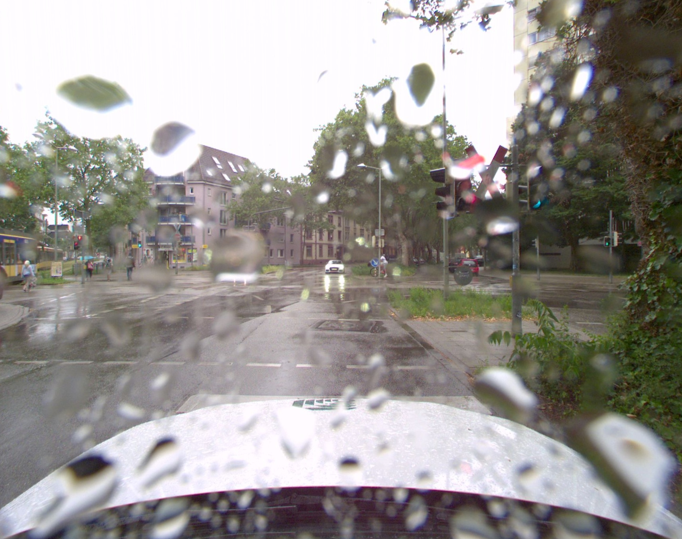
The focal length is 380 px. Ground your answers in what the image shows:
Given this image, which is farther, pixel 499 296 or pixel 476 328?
pixel 499 296

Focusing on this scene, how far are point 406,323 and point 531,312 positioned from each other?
123 inches

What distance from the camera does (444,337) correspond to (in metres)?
7.15

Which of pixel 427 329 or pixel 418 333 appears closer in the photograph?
pixel 418 333

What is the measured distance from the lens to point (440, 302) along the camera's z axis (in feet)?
36.1

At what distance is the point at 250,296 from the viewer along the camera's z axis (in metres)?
29.9

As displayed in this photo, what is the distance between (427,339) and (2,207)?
920cm

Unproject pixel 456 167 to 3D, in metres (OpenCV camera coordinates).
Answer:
(2.11, -1.87, 7.22)

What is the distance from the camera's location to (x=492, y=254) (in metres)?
46.4

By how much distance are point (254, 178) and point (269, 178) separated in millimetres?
2121

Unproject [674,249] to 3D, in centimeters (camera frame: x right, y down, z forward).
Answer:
(3098, -192, 3775)

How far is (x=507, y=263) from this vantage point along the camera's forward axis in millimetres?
45437

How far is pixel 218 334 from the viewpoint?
7.24 meters

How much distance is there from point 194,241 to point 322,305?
150 ft

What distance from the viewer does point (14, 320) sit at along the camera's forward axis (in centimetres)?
915

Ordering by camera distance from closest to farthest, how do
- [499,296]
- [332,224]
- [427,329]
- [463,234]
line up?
[463,234] → [427,329] → [499,296] → [332,224]

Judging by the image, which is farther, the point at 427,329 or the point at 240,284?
the point at 240,284

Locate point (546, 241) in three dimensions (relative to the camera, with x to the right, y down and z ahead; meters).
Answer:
(3.58, -0.49, 6.94)

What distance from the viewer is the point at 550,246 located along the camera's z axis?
6.93 meters

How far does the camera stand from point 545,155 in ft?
22.2

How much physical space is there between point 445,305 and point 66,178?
138ft

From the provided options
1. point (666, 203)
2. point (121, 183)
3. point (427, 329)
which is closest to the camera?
point (427, 329)

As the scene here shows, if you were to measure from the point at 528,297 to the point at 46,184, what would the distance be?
121 feet
